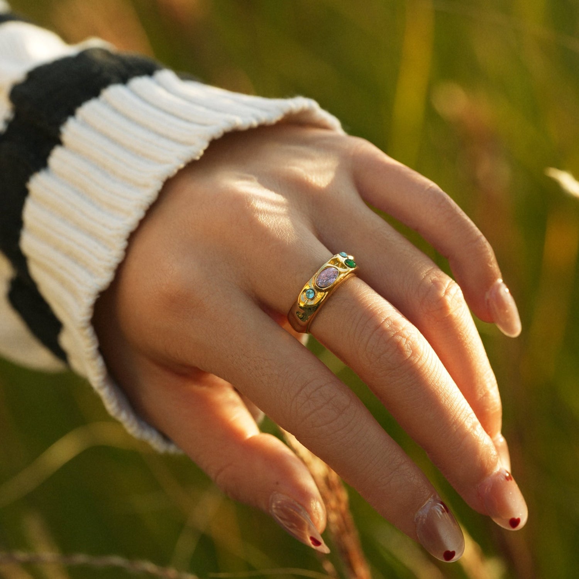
- Does the point at <284, 131> appear closer to the camera than the point at <242, 485> in this picture? Answer yes or no.
- no
- distance from camera to the colorful stone band ring at <320, 290>? Give it in centimetres.
- 20.3 centimeters
- Any idea how far the colorful stone band ring at <320, 290> is from the point at <194, 448>? Give it in centimetres.
- 5.3 centimeters
- How far off is the point at <194, 448> from whoever took this picture? Give it in centimetres.
- 22.5 centimeters
- What depth does the camera see the point at <380, 185> at? Give it in centimetres.
- 23.0 centimeters
- Please give distance of the point at <242, 485> from the point at <284, 131>. Give it in centimetres.
- 9.4 centimeters
